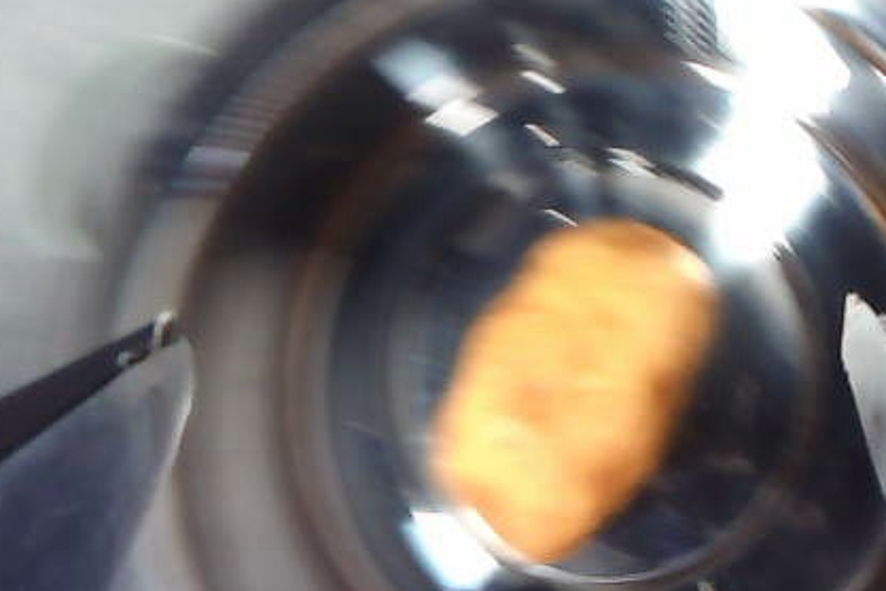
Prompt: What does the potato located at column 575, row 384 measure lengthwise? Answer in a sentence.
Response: The physical length of the potato located at column 575, row 384 comes to roughly 9.1 centimetres.

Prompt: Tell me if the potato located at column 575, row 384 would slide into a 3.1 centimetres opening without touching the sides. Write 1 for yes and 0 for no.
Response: 0

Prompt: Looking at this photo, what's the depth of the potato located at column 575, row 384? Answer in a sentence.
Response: Looking through the camera, the potato located at column 575, row 384 is about 23.7 centimetres away.

